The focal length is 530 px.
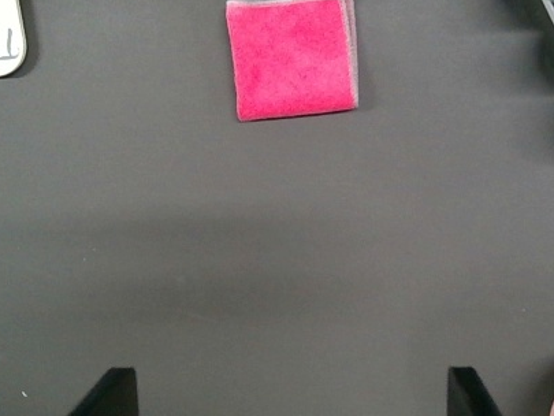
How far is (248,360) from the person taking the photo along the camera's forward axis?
61.3 cm

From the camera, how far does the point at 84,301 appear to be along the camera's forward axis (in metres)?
0.620

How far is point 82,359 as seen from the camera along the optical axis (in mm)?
638

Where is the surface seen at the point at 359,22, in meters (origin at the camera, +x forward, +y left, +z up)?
(0.508, -0.080, 0.181)

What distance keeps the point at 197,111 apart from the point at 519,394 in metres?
0.475

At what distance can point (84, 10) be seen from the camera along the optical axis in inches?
21.21

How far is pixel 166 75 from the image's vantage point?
545mm

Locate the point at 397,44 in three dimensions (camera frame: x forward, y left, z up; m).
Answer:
(0.509, -0.118, 0.160)

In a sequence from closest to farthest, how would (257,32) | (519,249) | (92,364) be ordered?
1. (257,32)
2. (519,249)
3. (92,364)

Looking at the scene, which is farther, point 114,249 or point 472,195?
point 114,249

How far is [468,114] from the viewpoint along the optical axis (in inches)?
20.35

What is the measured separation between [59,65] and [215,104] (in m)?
0.166

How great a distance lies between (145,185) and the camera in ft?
1.891

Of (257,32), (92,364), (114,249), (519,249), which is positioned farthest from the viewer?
(92,364)

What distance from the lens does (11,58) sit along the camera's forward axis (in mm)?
558

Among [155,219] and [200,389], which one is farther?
[200,389]

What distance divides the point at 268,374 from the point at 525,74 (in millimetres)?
426

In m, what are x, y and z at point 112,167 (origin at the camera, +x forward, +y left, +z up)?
(0.576, 0.174, 0.043)

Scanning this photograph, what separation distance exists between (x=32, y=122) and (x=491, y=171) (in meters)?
0.483

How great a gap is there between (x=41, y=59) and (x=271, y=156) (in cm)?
25.5

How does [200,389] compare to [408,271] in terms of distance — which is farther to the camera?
[200,389]

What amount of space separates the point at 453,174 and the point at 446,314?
0.156 meters

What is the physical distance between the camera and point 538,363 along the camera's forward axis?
1.878 ft
